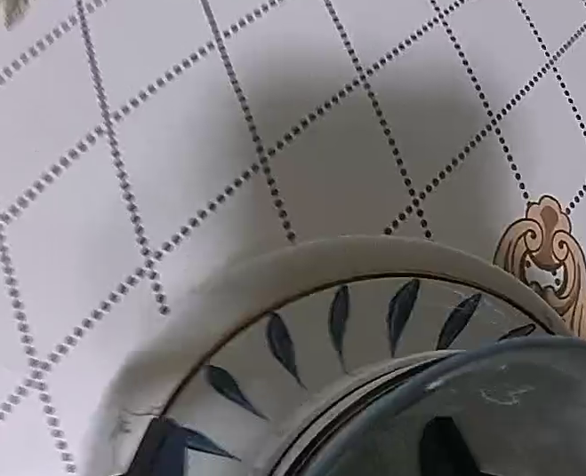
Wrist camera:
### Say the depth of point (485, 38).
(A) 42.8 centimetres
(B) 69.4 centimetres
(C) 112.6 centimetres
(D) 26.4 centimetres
D

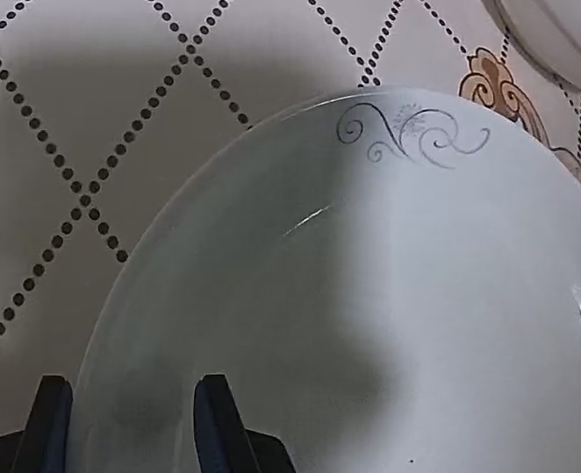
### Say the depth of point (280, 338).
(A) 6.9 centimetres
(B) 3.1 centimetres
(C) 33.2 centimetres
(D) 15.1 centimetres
D

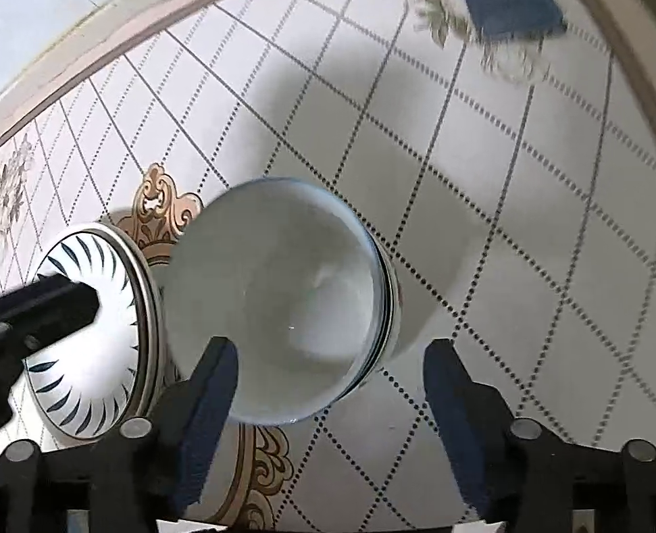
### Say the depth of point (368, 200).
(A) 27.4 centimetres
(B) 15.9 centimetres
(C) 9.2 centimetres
A

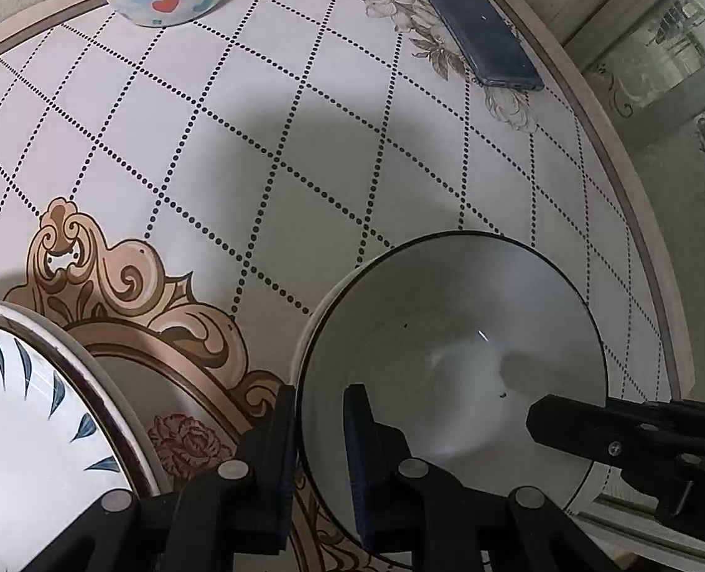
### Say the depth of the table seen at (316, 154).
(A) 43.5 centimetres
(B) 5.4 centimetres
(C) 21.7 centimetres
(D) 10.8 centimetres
C

